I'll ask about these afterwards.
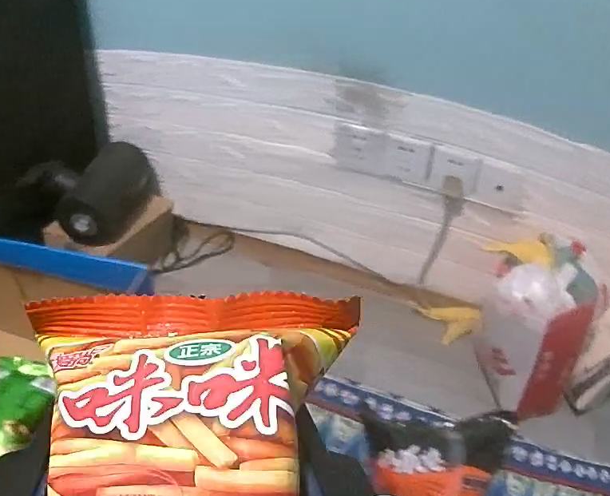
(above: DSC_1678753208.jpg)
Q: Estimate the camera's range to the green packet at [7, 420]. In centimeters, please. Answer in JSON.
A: {"estimate_cm": 24.8}
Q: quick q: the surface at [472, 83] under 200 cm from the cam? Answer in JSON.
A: {"estimate": true}
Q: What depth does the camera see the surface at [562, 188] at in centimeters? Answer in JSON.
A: {"estimate_cm": 74.5}
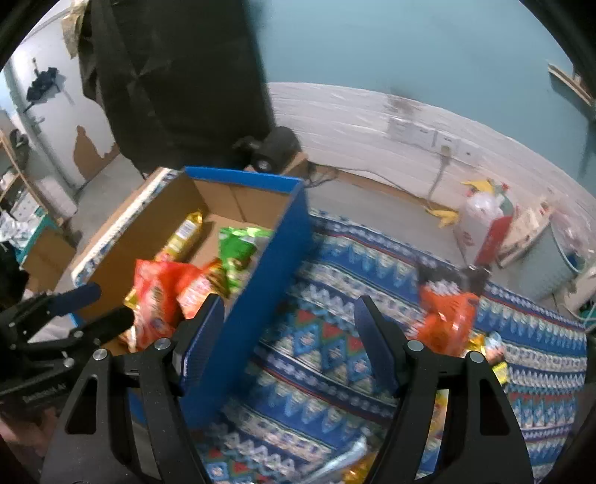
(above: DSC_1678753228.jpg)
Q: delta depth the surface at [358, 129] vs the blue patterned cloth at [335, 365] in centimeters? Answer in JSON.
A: {"estimate_cm": 50.5}
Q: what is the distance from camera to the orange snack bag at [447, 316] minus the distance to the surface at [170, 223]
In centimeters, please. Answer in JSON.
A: {"estimate_cm": -16.2}
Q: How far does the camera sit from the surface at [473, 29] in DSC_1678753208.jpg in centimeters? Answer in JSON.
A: {"estimate_cm": 66.2}
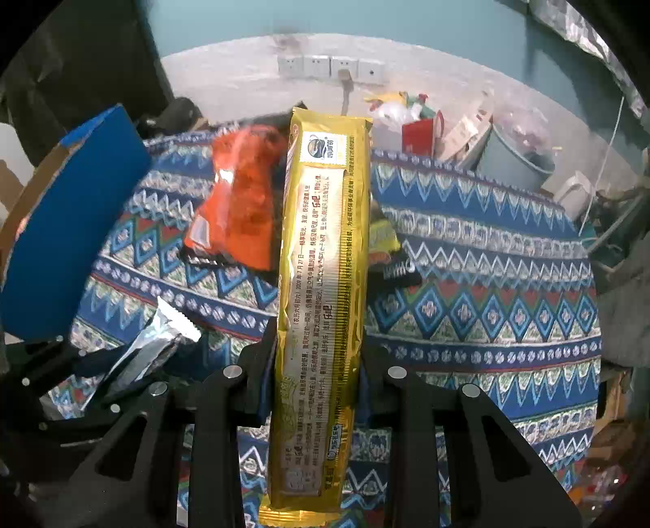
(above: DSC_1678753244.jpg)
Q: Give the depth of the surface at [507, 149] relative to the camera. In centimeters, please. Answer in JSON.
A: {"estimate_cm": 45.1}
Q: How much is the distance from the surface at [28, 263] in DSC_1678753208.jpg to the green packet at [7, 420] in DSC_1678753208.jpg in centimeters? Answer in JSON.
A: {"estimate_cm": 11.6}
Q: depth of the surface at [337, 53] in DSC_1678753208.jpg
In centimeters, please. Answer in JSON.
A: {"estimate_cm": 75.0}
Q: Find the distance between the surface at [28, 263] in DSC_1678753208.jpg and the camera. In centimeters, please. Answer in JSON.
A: {"estimate_cm": 31.0}
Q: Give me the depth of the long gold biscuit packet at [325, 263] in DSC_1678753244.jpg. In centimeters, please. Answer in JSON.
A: {"estimate_cm": 8.7}
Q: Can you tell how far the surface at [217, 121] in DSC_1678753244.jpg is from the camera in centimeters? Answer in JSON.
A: {"estimate_cm": 84.8}
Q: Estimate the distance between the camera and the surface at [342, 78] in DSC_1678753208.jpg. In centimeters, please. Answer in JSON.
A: {"estimate_cm": 77.5}
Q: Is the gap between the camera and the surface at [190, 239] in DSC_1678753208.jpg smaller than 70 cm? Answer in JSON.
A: {"estimate": false}
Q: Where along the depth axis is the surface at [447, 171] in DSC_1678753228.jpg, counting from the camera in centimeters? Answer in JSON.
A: {"estimate_cm": 63.5}
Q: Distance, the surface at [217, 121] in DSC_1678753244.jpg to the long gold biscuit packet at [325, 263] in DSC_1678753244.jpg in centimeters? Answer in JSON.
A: {"estimate_cm": 103.6}
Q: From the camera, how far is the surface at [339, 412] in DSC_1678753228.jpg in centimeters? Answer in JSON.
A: {"estimate_cm": 19.8}
